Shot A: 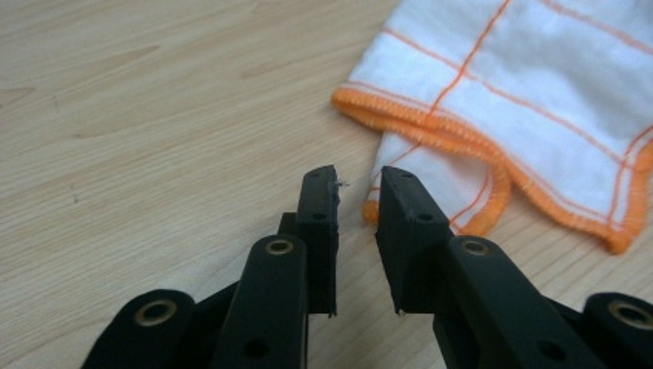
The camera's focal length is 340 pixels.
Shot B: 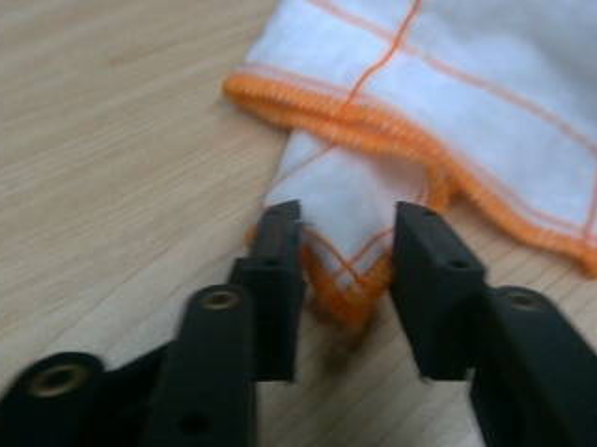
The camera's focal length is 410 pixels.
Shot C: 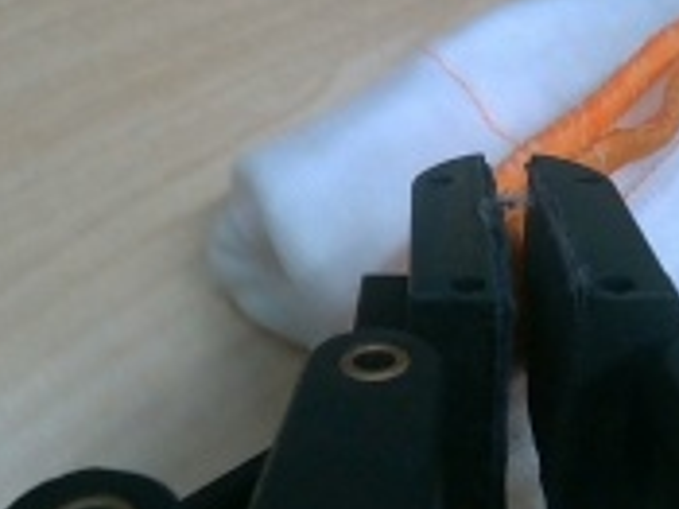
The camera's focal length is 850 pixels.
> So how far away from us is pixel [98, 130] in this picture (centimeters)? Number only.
18.0
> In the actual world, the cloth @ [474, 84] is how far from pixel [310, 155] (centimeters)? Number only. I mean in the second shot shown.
6.5
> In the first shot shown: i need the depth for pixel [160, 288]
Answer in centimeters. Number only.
13.1
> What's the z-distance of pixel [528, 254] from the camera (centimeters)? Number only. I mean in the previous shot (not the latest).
12.2
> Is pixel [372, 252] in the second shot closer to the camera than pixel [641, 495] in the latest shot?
Nope.
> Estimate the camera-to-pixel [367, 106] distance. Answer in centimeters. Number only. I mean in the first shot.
15.5
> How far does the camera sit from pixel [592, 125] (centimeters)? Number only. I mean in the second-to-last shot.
13.3
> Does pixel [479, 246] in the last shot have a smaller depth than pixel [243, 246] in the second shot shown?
Yep.
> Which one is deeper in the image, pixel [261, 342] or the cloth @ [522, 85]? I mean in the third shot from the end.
cloth @ [522, 85]
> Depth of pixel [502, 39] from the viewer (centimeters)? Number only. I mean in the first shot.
17.3
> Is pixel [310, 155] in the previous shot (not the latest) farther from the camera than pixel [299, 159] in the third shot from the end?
Nope.
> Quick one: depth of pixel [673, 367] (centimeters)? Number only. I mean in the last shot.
6.8
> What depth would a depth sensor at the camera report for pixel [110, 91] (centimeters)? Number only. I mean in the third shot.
18.6
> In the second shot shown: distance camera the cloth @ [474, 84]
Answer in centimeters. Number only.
13.5
